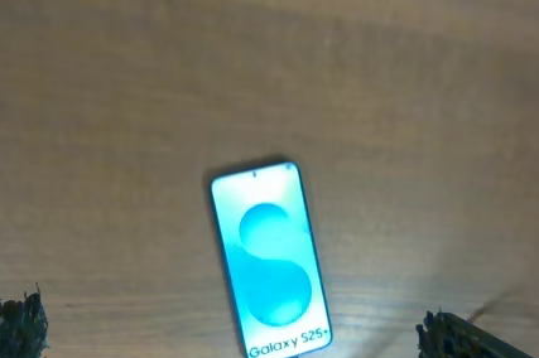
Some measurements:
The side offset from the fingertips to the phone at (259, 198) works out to 1.4cm right.
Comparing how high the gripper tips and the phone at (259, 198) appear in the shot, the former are lower.
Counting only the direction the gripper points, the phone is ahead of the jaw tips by 22.0cm.
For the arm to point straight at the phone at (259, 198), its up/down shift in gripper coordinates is 8.0cm down.
